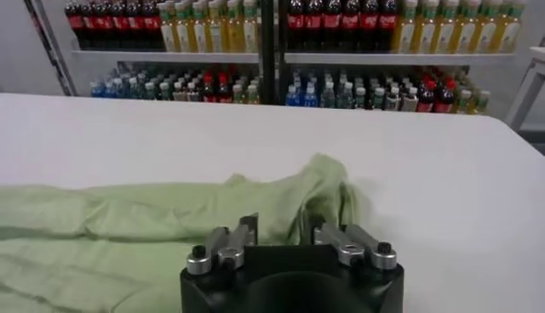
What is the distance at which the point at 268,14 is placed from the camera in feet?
3.356

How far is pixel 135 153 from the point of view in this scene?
0.418 m

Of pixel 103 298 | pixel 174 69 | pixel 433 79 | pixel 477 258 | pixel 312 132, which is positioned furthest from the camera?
pixel 174 69

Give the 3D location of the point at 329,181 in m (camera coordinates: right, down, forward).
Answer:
(0.054, 0.022, 0.280)

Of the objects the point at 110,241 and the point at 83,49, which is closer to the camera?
the point at 110,241

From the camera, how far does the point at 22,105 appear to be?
571 millimetres

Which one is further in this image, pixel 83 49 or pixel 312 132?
pixel 83 49

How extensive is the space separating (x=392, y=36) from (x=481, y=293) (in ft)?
3.659

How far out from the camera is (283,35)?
3.705 feet

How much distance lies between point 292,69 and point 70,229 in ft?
4.141

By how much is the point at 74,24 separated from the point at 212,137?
125.3 cm

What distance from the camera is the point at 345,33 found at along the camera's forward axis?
112.6 cm

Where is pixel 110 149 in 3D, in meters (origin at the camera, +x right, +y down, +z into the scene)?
(-0.252, -0.016, 0.428)

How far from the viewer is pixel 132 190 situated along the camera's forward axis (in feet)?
1.117

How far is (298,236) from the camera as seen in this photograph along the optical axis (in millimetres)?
271

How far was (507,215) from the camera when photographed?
305mm

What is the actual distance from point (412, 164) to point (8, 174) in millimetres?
548

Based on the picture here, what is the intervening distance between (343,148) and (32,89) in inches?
105.93

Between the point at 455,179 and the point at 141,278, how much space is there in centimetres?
37.2

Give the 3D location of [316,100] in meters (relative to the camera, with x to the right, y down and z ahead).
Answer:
(0.182, -0.264, 1.264)

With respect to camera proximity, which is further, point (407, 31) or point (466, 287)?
point (407, 31)

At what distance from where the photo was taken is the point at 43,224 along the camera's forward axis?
28.7 centimetres

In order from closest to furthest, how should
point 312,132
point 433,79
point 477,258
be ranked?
point 477,258, point 312,132, point 433,79
